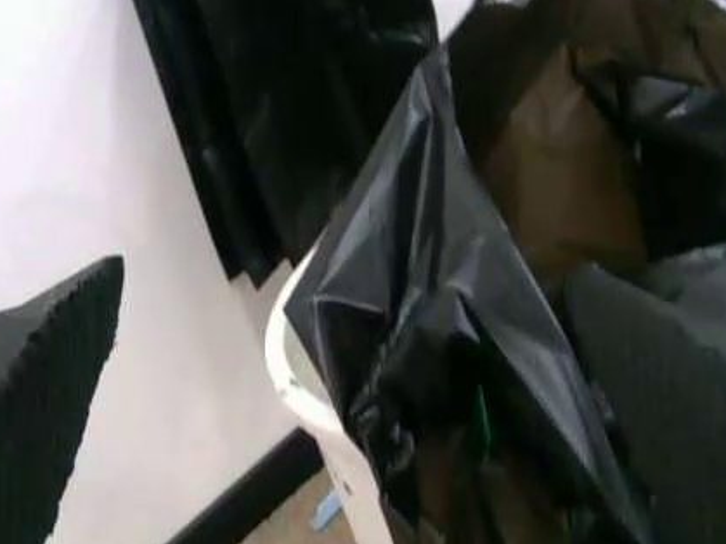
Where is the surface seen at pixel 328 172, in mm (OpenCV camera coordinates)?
(-39, -80, 602)

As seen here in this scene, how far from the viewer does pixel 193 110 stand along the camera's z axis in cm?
49.1

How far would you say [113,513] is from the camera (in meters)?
0.532

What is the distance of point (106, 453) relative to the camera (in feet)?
1.710

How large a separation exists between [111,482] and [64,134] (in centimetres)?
25.7

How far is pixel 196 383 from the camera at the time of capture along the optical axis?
0.572 m

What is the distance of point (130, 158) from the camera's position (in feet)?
1.672

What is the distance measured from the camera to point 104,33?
0.485 m

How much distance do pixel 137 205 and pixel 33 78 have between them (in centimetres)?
12.2

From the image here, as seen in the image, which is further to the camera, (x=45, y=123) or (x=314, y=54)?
(x=314, y=54)

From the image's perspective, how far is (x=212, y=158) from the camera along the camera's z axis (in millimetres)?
502

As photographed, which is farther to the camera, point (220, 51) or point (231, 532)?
point (231, 532)

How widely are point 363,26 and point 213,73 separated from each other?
17.6 centimetres

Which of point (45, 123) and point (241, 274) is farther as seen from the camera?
point (241, 274)

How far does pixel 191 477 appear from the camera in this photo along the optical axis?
0.578m

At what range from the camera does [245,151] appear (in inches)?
20.28

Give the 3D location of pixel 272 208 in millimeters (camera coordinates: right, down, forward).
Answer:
(-88, -46, 537)

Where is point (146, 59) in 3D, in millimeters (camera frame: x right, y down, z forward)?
(-206, -152, 510)

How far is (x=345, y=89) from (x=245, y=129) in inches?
5.89

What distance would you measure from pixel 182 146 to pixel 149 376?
0.176 metres

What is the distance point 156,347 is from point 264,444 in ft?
0.514
